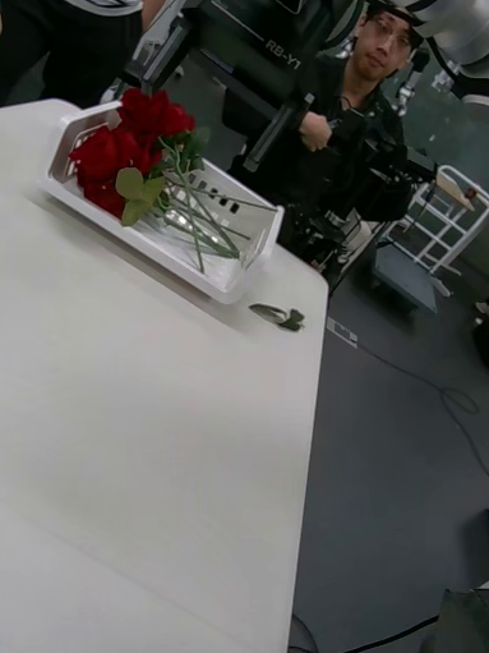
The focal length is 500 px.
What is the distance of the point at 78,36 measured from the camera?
160.9cm

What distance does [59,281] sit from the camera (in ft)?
2.125

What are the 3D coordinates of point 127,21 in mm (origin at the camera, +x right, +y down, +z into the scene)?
(-381, -986, 1641)

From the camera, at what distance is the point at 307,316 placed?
98.8 centimetres

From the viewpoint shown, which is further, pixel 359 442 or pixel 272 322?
pixel 359 442

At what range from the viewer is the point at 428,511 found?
2080 millimetres

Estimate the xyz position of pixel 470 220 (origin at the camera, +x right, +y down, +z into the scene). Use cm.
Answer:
(198.3, -92.8, 454.9)

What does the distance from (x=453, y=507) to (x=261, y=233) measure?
181.4 centimetres

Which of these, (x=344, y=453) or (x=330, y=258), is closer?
(x=330, y=258)

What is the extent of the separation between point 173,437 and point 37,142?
2.093ft

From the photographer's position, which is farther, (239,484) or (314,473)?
(314,473)

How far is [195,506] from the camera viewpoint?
0.506 m

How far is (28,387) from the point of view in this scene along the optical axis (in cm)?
49.8

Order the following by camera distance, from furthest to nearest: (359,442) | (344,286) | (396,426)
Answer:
(344,286) > (396,426) > (359,442)

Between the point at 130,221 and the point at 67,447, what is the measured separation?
41.6 cm

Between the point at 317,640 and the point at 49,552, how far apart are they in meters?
1.242

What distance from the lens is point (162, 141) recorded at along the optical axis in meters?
0.840

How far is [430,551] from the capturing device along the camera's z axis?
1906 millimetres

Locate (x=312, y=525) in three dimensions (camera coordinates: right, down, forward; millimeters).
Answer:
(227, 671, 1658)

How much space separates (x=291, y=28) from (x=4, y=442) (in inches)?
16.40

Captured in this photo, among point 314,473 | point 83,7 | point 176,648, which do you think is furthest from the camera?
point 314,473

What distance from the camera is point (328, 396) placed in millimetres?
2302

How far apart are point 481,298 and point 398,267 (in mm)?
1709
